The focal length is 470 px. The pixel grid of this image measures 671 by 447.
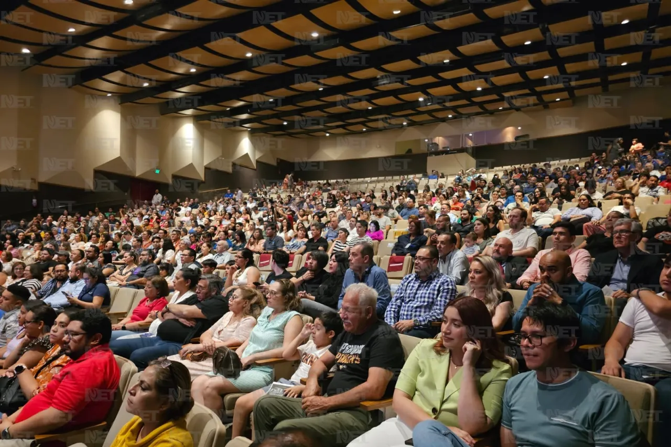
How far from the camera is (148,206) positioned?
16531mm

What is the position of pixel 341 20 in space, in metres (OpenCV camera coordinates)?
(0.12, -4.24, 9.88)

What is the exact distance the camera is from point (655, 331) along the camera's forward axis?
206cm

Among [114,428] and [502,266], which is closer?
[114,428]

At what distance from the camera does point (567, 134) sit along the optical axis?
57.9ft

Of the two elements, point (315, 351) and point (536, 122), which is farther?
point (536, 122)

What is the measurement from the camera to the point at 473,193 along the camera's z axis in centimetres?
1077

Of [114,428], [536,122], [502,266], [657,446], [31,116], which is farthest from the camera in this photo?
[536,122]

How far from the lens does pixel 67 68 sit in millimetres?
12961

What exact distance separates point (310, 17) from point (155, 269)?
20.1 feet

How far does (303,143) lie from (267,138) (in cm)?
229

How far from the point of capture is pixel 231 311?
3385 millimetres

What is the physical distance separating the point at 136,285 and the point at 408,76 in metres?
10.2

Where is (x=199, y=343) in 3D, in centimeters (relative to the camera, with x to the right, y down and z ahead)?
(-97, 86, 337)

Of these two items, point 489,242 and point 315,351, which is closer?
point 315,351

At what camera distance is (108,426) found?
213cm

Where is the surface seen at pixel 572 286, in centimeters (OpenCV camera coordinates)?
(123, 33, 246)

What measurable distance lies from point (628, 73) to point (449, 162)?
24.4 feet

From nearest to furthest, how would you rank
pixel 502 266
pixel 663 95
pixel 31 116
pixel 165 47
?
pixel 502 266
pixel 165 47
pixel 31 116
pixel 663 95

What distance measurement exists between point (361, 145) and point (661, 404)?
71.9ft

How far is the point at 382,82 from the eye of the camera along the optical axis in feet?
44.9

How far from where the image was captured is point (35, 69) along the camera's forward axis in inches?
513

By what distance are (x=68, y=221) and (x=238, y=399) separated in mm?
11603
